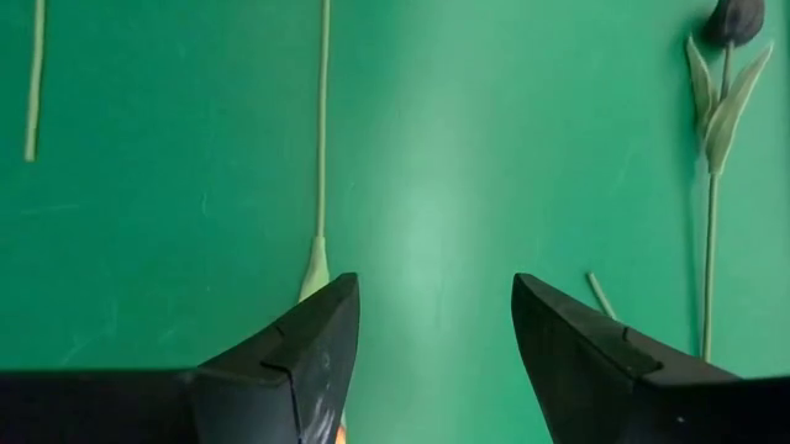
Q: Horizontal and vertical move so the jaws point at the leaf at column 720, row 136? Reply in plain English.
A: 227 mm right and 13 mm up in the gripper's frame.
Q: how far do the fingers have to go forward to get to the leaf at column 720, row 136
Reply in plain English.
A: Roughly 204 mm.
